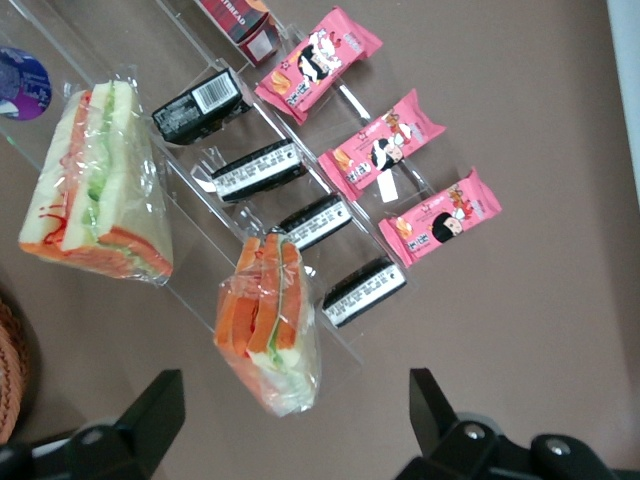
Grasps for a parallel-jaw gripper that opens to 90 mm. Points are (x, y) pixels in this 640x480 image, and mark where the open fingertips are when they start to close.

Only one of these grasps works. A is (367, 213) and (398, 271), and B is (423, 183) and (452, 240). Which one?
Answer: B

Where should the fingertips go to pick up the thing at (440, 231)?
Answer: [[418, 184], [449, 244]]

